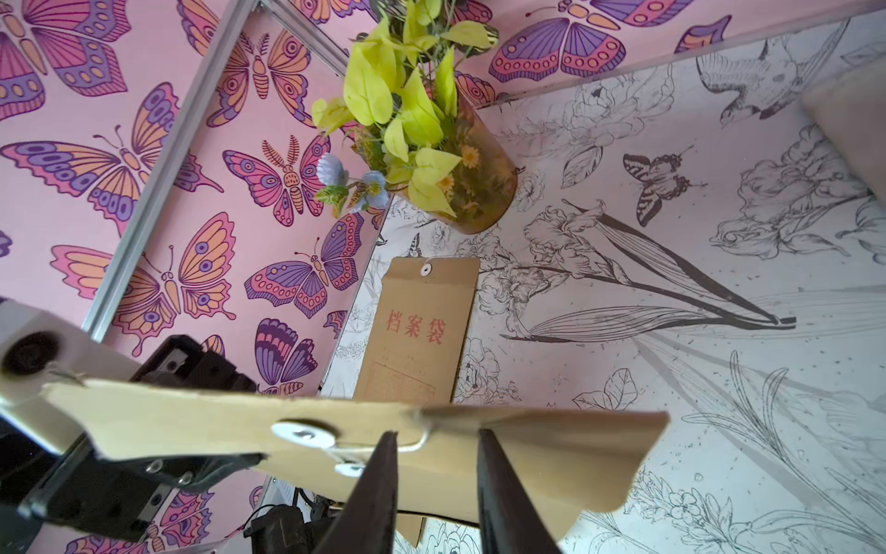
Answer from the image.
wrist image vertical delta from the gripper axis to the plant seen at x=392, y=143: up 2.2 inches
